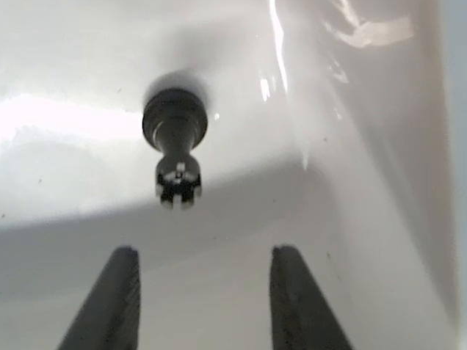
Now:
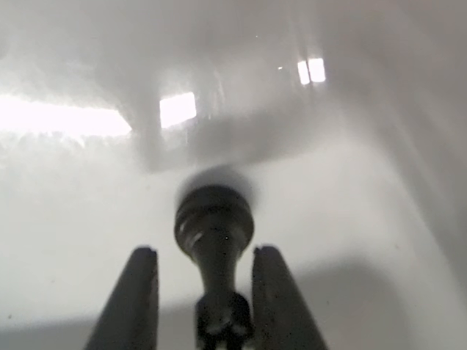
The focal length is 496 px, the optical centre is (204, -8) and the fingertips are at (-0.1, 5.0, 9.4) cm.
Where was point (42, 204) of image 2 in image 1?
[32, 108]
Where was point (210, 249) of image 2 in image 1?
[169, 131]
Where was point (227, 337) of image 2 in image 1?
[182, 187]
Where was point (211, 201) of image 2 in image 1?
[171, 97]
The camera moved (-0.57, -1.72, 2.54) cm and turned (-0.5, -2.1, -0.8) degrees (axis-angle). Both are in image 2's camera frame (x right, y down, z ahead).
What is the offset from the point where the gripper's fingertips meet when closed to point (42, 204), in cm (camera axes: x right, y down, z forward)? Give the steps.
Match in image 1: (32, 108)
Lens distortion: small
Without the rotation = (32, 108) rotated by (0.5, 2.1, 0.8) degrees = (51, 100)
Shift in y = 100 - 204 = -104 px
Pixels from centre = 100 - (-8) = 108 px
Depth = (focal length * move down - pixels from centre * move ahead) / shift = (496 * (-1.72) - 108 * 2.54) / (-104) = (-853.12 - 274.32) / (-104) = -1127.44 / (-104) = 10.8 cm
Right of the camera: about -3.6 cm
Down from the camera: about 4.4 cm
Offset = (right, down, depth) - fingertips = (-3.6, 4.4, 10.8) - (-0.1, 5.0, 9.4) = (-3.5, -0.6, 1.4) cm
Between the fingers? no
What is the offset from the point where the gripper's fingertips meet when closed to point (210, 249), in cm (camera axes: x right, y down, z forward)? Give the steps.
Match in image 1: (169, 131)
Lens distortion: small
Without the rotation = (169, 131) rotated by (0.5, 2.1, 0.8) degrees = (185, 126)
Shift in y = 126 - 249 = -123 px
Pixels from centre = 126 - (-8) = 134 px
Depth = (focal length * move down - pixels from centre * move ahead) / shift = (496 * (-1.72) - 134 * 2.54) / (-123) = (-853.12 - 340.36) / (-123) = -1193.48 / (-123) = 9.7 cm
Right of the camera: about 0.1 cm
Down from the camera: about 4.7 cm
Offset = (right, down, depth) - fingertips = (0.1, 4.7, 9.7) - (-0.1, 5.0, 9.4) = (0.2, -0.3, 0.3) cm
Between the fingers? yes
